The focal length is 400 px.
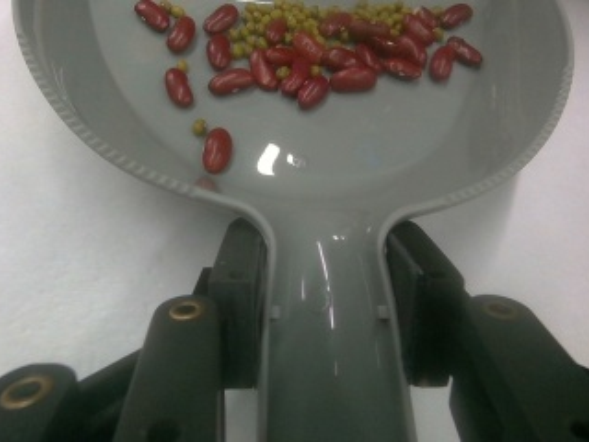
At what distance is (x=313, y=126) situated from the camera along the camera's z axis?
14.0 centimetres

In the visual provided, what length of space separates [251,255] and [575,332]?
4.74 inches

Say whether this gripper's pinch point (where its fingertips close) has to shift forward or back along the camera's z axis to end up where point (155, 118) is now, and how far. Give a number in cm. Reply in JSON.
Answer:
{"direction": "forward", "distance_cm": 2.3}

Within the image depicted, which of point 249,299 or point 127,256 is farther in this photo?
point 127,256

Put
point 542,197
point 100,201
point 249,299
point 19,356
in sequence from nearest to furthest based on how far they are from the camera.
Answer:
point 249,299
point 19,356
point 100,201
point 542,197

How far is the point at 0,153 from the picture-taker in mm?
135

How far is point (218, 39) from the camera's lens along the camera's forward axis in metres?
0.16

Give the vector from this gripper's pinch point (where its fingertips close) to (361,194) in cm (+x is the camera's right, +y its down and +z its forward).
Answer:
(1.4, -1.5, 0.4)

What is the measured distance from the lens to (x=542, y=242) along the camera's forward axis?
0.15 meters

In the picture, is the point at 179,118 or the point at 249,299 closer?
the point at 249,299

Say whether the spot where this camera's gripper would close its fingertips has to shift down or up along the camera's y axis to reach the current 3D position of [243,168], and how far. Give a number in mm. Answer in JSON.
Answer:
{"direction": "up", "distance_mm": 24}

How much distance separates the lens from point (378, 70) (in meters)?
0.16

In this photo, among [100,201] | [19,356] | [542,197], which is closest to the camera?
[19,356]

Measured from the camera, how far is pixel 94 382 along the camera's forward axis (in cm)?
6.3

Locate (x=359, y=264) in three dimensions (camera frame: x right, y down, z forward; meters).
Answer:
(0.014, 0.010, 0.089)

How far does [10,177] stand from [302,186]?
10.0 cm

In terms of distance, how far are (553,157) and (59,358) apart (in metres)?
0.20

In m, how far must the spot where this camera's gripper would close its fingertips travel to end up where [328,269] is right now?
0.03

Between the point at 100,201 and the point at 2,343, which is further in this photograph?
the point at 100,201

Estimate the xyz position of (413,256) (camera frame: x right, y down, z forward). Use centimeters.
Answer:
(2.3, 0.7, 8.0)

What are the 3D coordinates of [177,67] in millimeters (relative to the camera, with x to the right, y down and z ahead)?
(-45, -60, 153)

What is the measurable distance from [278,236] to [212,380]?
4.3 cm

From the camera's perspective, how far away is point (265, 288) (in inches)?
3.29

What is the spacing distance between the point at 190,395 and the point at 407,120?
125 mm

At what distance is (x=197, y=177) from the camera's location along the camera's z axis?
121mm

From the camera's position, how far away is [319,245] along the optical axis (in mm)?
91
